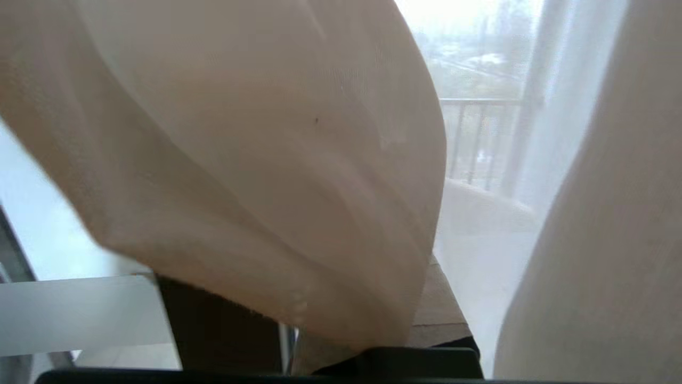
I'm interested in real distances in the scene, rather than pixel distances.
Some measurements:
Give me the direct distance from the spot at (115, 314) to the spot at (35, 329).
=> Around 6.6cm, point to point.
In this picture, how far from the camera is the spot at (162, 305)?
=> 28.1cm or so.
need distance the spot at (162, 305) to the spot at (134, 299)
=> Around 2.4cm.
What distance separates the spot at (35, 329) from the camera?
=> Approximately 27.9cm.
